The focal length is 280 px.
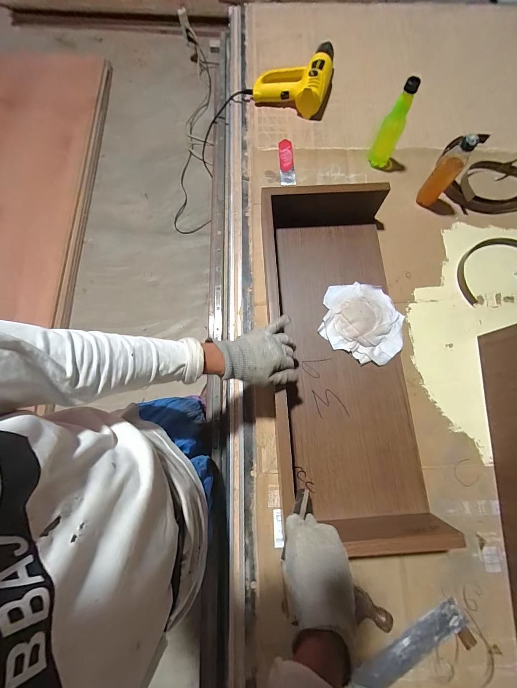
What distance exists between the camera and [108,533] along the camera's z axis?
10.01 inches

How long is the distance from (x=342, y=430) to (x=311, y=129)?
32.20 inches

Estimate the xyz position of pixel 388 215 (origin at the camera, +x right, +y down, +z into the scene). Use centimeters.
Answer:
(33.3, -33.2, 70.4)

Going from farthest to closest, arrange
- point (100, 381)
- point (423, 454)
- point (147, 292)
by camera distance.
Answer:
point (147, 292), point (423, 454), point (100, 381)

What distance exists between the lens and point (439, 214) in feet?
2.30

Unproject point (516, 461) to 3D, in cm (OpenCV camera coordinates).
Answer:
(50.0, 22.7, 54.6)

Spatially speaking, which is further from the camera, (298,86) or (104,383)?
(298,86)

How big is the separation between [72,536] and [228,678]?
561mm

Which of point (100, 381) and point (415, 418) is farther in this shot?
point (415, 418)

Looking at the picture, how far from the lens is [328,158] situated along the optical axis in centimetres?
74.1

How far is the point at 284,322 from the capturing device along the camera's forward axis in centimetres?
53.1

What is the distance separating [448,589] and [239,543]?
0.40 metres

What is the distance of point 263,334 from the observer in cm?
48.7

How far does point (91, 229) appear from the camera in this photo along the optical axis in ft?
4.73

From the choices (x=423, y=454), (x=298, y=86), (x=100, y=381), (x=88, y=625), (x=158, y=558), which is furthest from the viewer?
(x=298, y=86)

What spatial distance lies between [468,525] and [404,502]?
139 millimetres

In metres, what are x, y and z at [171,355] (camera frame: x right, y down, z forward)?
(-0.123, 0.015, 0.399)

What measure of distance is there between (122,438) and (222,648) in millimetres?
498

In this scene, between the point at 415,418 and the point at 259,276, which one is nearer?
the point at 415,418

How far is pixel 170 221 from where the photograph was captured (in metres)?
1.50

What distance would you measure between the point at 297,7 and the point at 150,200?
104.9 centimetres

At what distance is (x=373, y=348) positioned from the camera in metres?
0.61

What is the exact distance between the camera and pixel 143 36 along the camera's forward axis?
1.67 m
